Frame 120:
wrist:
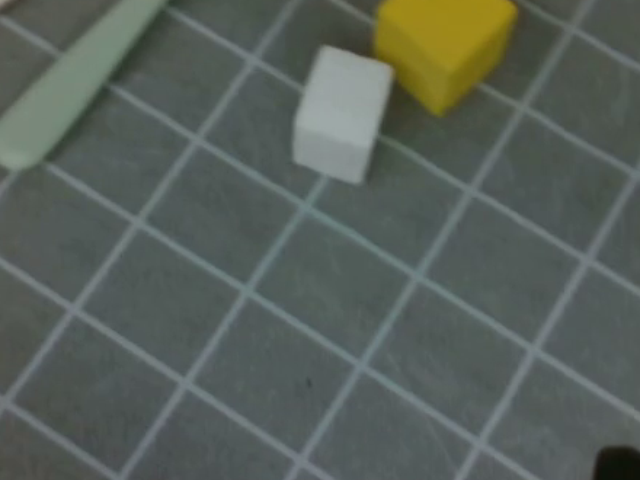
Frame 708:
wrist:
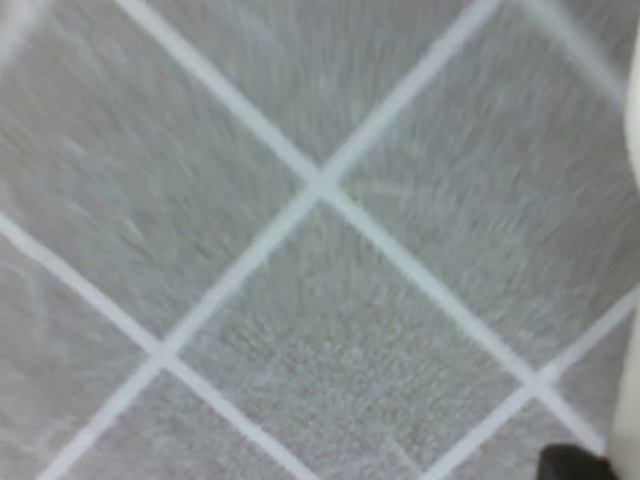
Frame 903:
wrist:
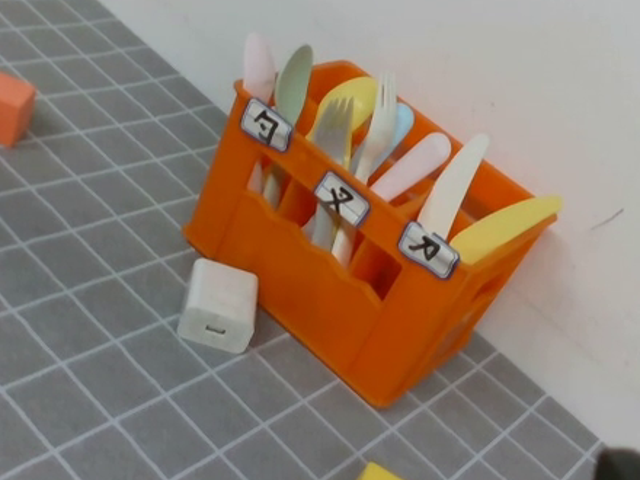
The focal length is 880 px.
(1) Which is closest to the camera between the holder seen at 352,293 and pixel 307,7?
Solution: The holder seen at 352,293.
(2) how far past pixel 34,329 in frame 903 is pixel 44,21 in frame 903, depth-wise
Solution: 10.5 inches.
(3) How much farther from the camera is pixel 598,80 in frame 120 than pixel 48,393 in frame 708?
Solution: 7.7 inches.
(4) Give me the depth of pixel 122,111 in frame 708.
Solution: 5.5 inches.
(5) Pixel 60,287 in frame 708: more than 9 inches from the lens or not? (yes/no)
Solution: No.
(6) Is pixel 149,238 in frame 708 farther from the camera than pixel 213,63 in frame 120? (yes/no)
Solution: No.
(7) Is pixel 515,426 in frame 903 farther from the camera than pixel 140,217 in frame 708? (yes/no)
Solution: Yes.
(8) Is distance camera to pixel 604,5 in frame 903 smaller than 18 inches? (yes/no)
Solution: No.
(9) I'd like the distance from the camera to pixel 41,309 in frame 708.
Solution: 5.9 inches.
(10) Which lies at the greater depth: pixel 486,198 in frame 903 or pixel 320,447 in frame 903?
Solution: Pixel 486,198 in frame 903.
